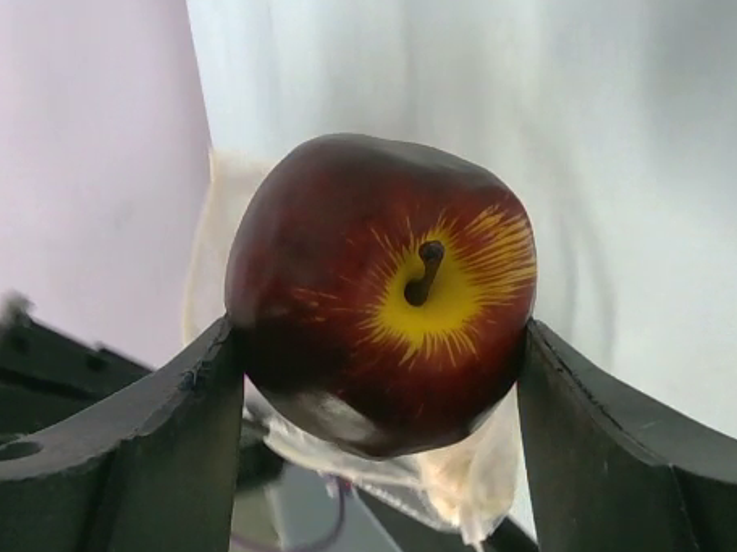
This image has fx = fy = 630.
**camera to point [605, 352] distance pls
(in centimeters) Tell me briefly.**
Relative to the camera, point [605, 352] sits at a depth of 30.1 cm.

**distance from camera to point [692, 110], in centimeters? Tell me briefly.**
From the lens, point [692, 110] is about 22.3 cm away.

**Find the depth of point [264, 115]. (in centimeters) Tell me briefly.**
The range from the camera to point [264, 115] is 60.5 cm.

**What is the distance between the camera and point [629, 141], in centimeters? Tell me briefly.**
The depth of point [629, 141] is 25.1 cm.

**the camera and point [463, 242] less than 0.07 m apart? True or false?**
false

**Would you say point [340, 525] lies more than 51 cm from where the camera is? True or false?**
true

